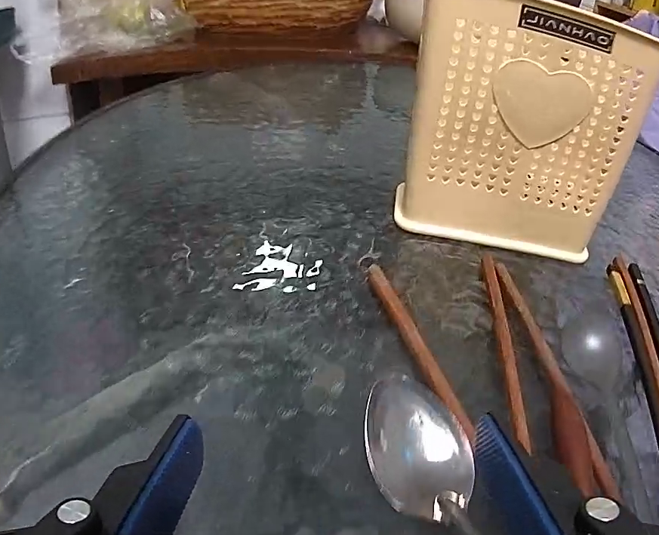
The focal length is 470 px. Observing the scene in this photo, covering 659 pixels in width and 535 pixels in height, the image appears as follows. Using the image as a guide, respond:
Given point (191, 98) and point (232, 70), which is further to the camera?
point (232, 70)

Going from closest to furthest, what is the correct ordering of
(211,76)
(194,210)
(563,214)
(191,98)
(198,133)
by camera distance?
(563,214)
(194,210)
(198,133)
(191,98)
(211,76)

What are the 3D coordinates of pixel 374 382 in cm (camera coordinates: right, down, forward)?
(1.9, 4.9, 19.4)

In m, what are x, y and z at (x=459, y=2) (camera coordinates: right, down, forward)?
(0.063, -0.132, 0.196)

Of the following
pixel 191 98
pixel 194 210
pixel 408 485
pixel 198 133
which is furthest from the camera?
pixel 191 98

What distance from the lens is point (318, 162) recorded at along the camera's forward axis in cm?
36.2

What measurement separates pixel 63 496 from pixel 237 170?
0.260 meters

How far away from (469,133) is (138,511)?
0.236m

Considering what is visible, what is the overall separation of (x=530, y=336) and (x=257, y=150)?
0.260 metres

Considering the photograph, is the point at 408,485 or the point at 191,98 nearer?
the point at 408,485

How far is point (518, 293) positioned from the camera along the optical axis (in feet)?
0.775

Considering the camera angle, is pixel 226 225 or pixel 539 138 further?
pixel 226 225

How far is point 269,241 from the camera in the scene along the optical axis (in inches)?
10.67

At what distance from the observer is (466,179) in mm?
261

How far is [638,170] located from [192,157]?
1.572 ft

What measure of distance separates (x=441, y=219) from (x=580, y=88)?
11.8 centimetres

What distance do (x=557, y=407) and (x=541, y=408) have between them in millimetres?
11

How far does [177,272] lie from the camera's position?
0.244 meters

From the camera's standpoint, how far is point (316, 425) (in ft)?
0.575

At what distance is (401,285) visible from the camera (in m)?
0.246

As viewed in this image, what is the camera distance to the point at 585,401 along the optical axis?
0.187m

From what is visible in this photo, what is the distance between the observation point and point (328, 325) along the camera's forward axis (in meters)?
0.220

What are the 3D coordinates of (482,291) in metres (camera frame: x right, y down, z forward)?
(0.085, 0.013, 0.247)
